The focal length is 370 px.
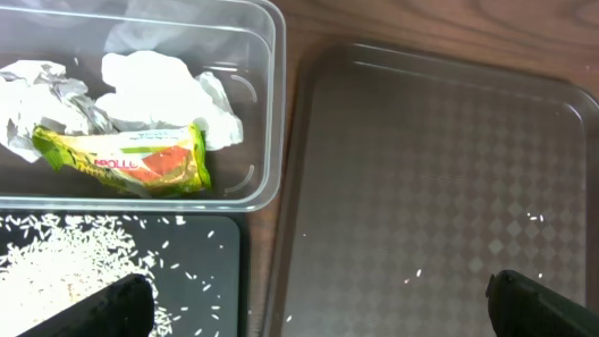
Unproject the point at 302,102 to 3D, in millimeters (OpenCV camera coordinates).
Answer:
(3, -58, 322)

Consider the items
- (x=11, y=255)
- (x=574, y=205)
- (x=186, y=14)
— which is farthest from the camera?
(x=574, y=205)

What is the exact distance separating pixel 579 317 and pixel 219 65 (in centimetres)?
30.1

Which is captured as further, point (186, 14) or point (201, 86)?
point (201, 86)

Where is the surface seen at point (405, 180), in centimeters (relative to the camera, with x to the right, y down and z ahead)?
(9.4, 1.1, 32.3)

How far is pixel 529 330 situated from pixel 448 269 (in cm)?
25.8

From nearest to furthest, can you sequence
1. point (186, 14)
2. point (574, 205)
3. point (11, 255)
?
point (186, 14) → point (11, 255) → point (574, 205)

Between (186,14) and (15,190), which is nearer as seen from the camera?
(186,14)

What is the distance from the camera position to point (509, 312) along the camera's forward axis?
8.5cm

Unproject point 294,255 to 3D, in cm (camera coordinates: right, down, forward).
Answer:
(-0.4, 7.2, 30.6)

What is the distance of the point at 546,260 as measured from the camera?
32.5 centimetres

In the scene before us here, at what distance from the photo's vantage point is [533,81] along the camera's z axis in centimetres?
34.4

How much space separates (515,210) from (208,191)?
0.900 ft

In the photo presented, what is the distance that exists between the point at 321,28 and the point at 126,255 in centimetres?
25.3

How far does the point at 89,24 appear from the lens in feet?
0.902

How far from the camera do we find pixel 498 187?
1.083ft

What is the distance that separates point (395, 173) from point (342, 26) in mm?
144

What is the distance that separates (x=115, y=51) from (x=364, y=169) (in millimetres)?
229

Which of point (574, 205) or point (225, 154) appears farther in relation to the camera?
point (574, 205)

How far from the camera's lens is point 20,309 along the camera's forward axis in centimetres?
28.1

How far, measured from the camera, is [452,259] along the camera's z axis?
31.8 centimetres

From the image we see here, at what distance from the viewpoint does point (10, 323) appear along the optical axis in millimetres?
279

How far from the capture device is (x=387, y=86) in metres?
0.333
